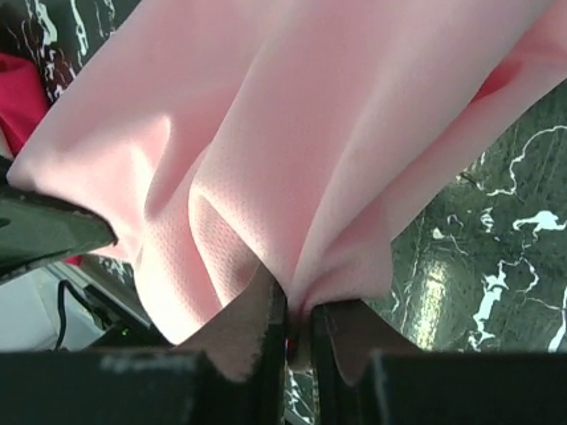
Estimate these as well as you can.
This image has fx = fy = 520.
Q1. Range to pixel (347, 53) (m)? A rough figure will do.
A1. Estimated at 0.14 m.

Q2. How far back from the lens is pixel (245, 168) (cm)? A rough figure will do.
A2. Its depth is about 13 cm.

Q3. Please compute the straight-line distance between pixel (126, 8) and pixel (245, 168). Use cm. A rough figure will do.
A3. About 27 cm.

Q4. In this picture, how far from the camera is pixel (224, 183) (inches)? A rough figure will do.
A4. I'd estimate 5 in.

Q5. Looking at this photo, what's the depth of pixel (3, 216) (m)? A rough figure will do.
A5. Close to 0.19 m.

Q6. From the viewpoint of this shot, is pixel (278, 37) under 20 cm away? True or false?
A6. true

